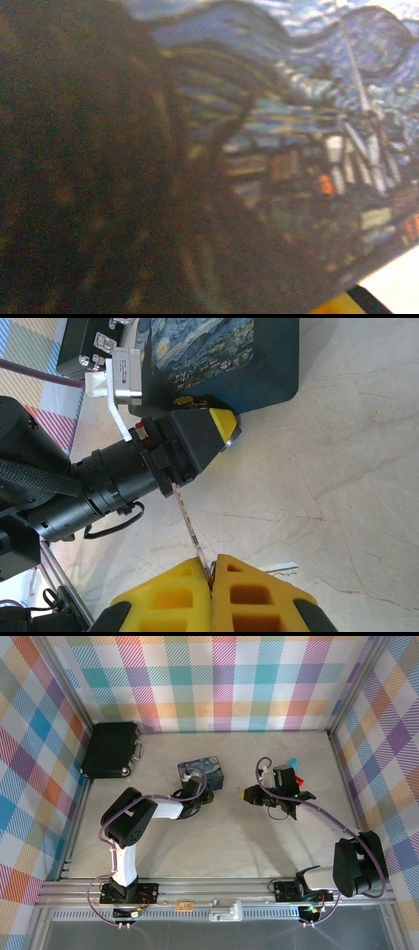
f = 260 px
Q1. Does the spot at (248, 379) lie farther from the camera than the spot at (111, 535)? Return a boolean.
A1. False

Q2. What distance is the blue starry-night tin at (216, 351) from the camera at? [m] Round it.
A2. Depth: 0.20 m.

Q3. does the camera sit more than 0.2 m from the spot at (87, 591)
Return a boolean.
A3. True

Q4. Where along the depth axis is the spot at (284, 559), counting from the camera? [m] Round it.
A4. The spot at (284, 559) sits about 0.22 m away.

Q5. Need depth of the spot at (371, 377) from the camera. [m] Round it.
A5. Around 0.19 m.

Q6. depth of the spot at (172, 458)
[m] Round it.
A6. The camera is 0.22 m from the spot at (172, 458).

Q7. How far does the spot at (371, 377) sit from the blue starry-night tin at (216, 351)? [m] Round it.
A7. Roughly 0.12 m.

